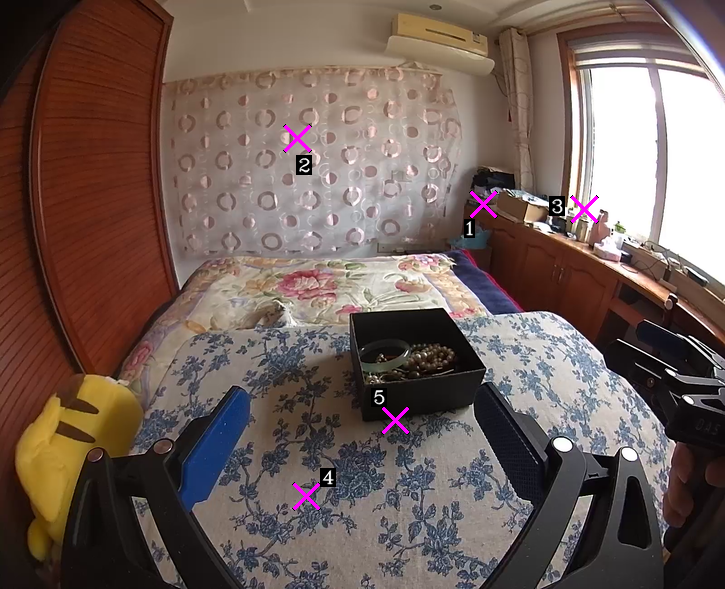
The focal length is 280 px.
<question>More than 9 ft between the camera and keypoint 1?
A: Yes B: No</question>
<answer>B</answer>
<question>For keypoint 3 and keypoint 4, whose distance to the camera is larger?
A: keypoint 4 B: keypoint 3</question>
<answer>B</answer>
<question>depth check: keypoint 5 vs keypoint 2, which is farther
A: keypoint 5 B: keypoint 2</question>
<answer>B</answer>
